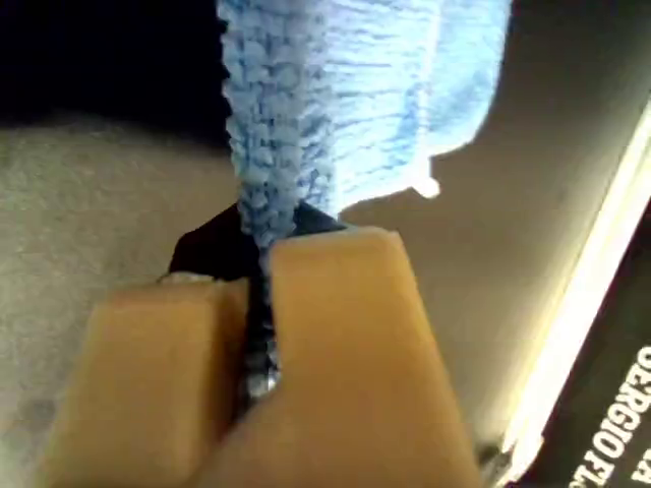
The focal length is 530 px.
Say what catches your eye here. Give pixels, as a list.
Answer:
- fabric (269, 193)

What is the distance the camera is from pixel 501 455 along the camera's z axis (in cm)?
48.7

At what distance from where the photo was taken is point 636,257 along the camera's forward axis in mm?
460

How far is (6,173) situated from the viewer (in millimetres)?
150
